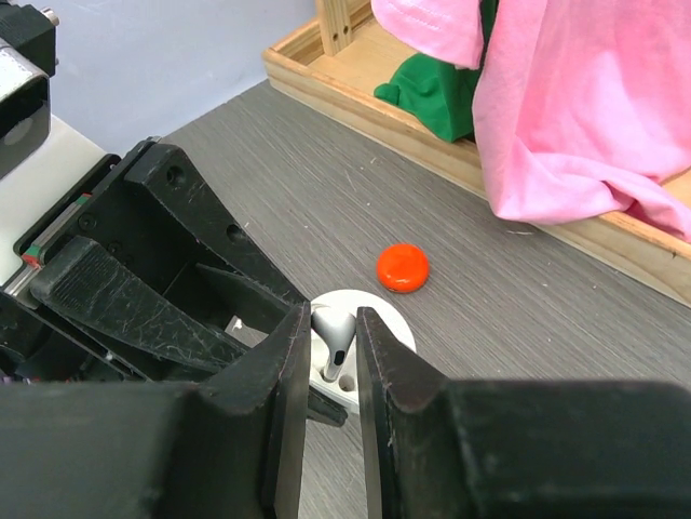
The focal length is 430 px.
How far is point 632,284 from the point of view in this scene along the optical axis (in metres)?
0.376

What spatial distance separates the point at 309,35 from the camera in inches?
23.28

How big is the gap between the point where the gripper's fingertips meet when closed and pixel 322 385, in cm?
3.2

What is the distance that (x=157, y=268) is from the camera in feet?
0.565

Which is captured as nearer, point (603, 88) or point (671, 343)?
point (671, 343)

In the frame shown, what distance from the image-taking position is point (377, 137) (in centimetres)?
51.3

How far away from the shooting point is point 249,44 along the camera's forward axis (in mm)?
627

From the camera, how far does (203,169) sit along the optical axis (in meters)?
0.538

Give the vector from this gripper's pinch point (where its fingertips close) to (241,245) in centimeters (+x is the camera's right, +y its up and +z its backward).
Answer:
(-3.8, 2.5, -2.3)

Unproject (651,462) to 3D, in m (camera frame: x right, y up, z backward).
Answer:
(0.022, -0.014, -0.030)

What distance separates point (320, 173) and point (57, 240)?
1.275 ft

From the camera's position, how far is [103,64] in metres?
0.534

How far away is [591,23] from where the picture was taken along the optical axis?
1.101ft

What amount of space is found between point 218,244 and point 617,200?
0.351m

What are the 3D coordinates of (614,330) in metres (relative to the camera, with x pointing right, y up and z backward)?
(0.234, -0.056, -0.357)

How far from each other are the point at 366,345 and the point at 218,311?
124mm

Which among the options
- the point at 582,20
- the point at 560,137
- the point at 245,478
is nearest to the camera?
the point at 245,478

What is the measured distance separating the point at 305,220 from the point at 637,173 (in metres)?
0.326

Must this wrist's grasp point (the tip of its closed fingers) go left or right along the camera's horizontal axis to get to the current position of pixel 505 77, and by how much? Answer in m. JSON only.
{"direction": "right", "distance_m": 0.108}

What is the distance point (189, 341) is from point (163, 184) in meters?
0.057

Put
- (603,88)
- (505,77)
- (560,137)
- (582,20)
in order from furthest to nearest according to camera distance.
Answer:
1. (560,137)
2. (603,88)
3. (582,20)
4. (505,77)

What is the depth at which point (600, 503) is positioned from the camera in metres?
0.028

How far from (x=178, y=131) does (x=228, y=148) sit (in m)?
0.093

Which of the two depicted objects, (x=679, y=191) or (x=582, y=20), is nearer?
(x=582, y=20)

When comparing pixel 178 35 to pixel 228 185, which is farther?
pixel 178 35

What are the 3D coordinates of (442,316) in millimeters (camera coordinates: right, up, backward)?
(93, -47, -386)

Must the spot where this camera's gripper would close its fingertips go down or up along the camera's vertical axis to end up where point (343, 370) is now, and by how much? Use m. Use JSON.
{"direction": "down", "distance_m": 0.024}
